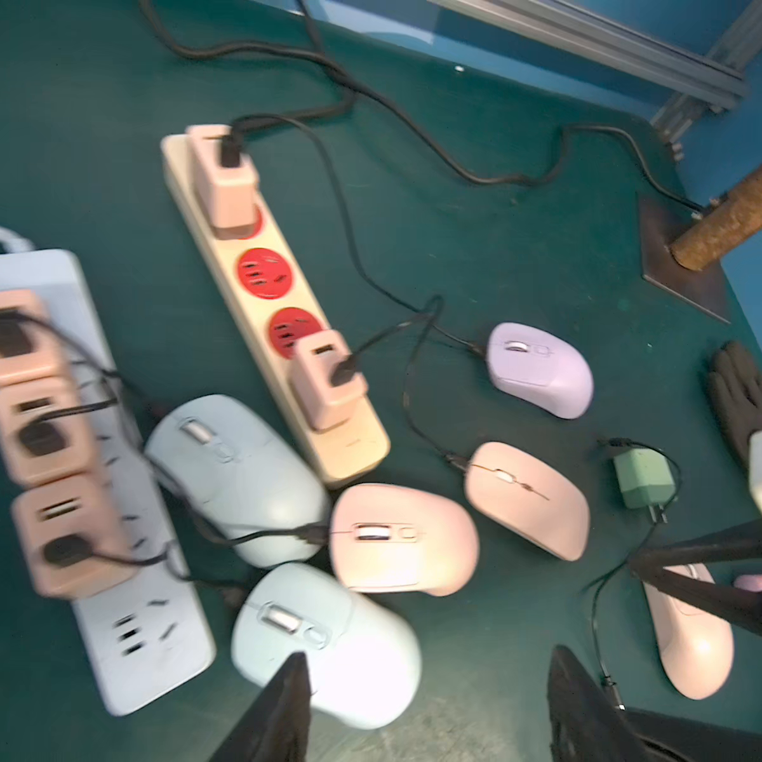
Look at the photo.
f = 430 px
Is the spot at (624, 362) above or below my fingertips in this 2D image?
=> Above
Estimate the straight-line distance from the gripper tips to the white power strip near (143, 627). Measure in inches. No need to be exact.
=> Around 7 inches
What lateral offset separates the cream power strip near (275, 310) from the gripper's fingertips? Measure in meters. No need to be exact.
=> 0.10 meters left
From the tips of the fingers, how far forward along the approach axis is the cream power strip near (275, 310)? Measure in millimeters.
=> Around 209 millimeters
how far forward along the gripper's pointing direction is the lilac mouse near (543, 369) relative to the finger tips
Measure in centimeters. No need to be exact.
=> Around 26 centimeters
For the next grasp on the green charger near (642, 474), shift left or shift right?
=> Right
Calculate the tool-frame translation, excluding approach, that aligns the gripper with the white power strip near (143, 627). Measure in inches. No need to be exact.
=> 5 inches left, 3 inches down
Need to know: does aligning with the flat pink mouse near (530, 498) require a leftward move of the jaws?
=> No
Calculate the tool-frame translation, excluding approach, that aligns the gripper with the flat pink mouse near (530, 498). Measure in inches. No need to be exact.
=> 3 inches right, 4 inches down
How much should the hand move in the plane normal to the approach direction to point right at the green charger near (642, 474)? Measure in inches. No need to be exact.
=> 7 inches right, 5 inches down
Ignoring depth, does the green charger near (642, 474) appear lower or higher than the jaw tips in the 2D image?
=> Higher
